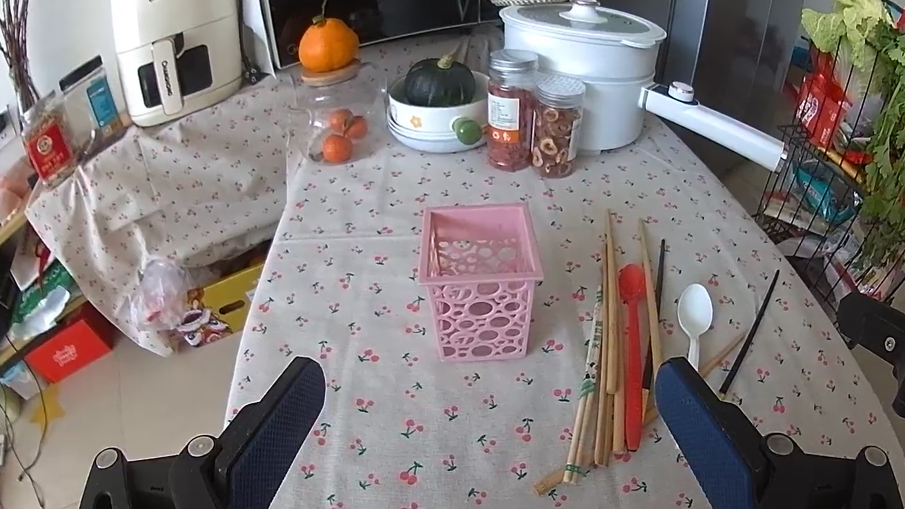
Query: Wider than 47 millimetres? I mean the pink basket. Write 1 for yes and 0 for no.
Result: 1
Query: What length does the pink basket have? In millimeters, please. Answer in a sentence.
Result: I'd put the pink basket at 121 millimetres.
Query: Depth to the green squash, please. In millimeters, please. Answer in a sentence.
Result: That's 493 millimetres.
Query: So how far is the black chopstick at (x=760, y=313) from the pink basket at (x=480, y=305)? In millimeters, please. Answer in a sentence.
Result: I get 290 millimetres.
